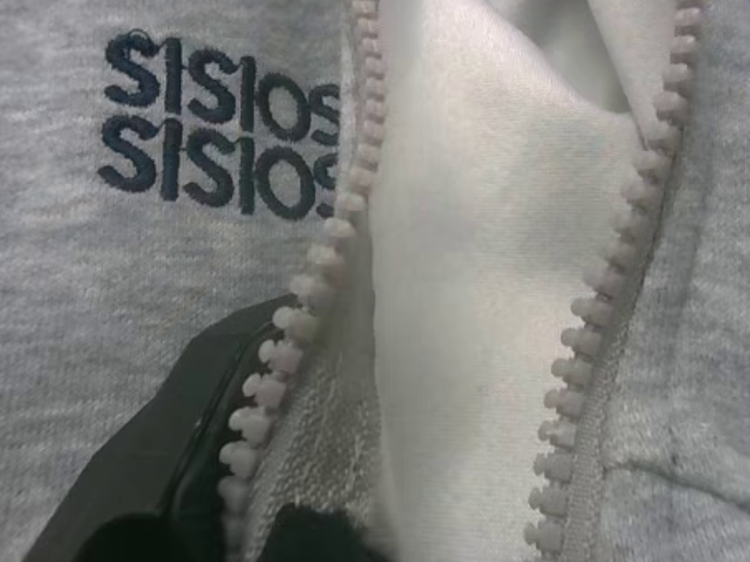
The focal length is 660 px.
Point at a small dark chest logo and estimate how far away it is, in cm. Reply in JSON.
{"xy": [251, 168], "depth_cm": 9.4}
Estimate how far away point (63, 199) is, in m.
0.09
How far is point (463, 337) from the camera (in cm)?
8.3
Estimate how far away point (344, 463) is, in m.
0.07
